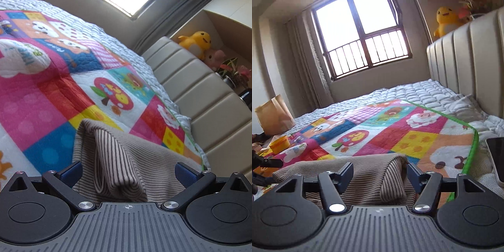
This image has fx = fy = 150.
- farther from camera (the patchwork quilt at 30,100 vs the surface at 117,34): the surface at 117,34
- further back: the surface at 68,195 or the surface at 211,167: the surface at 211,167
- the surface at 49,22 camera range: 444 millimetres
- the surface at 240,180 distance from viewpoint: 71 millimetres
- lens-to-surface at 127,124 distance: 338 millimetres
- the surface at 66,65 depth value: 288 millimetres
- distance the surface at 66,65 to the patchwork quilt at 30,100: 141 millimetres
